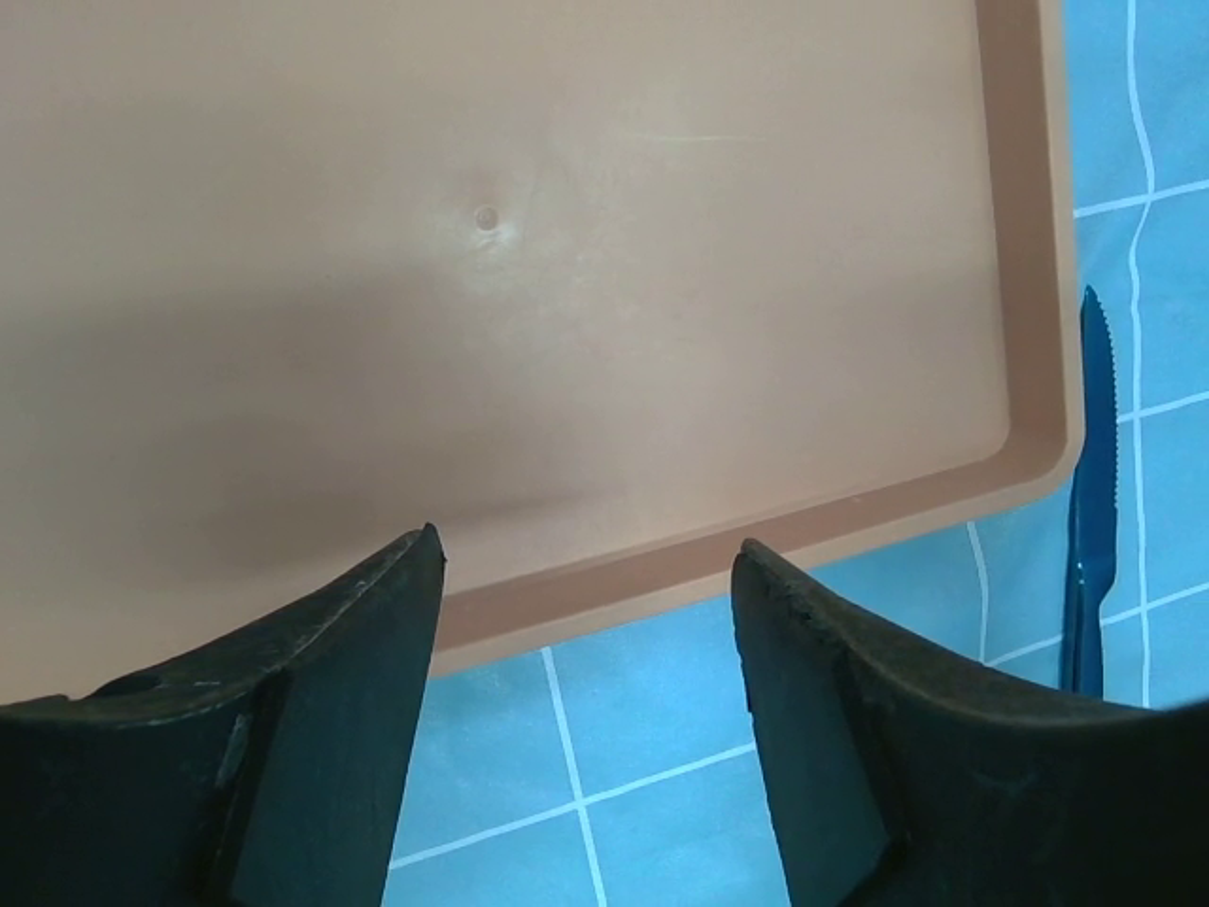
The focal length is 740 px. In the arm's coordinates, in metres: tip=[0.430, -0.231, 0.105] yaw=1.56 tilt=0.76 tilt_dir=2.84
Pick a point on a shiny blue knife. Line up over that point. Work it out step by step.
Shiny blue knife: pixel (1092, 492)
Spot straight below the gripper: (523, 489)
Error right in the picture ≈ 0.223 m
Error up in the picture ≈ -0.014 m
Picture right, in the arm's axes = (cos(yaw), sin(yaw)) = (cos(1.56), sin(1.56)) = (0.011, 1.000)
Picture up, in the arm's axes = (-sin(yaw), cos(yaw)) = (-1.000, 0.011)
Move = error right × picture right + error up × picture up = 0.223 × (0.011, 1.000) + (-0.014) × (-1.000, 0.011) = (0.016, 0.223) m
Goal = tip + move = (0.430, -0.231) + (0.016, 0.223) = (0.446, -0.008) m
Distance to move = √(0.016² + 0.223²) = 0.224 m
Lined up before the move (within 0.02 m)? 0.224 ≥ 0.02, so no
